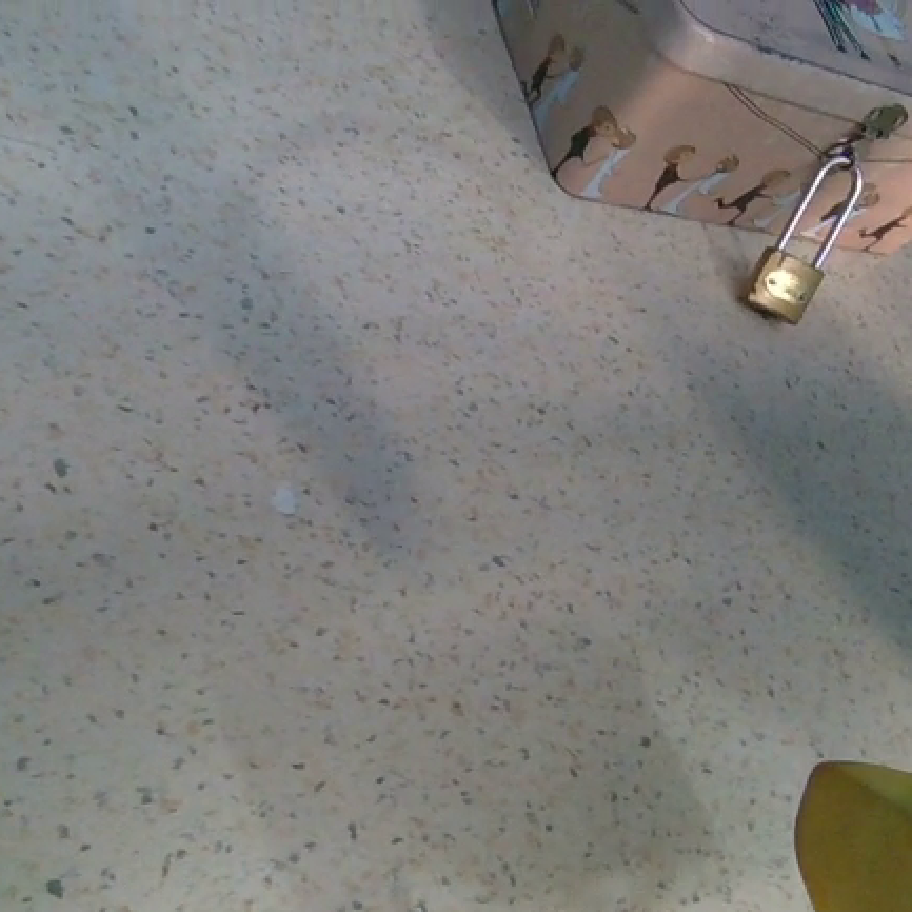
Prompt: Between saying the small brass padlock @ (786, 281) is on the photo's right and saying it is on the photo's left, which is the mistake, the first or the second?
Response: The second

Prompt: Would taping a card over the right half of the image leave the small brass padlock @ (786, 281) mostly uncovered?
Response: No

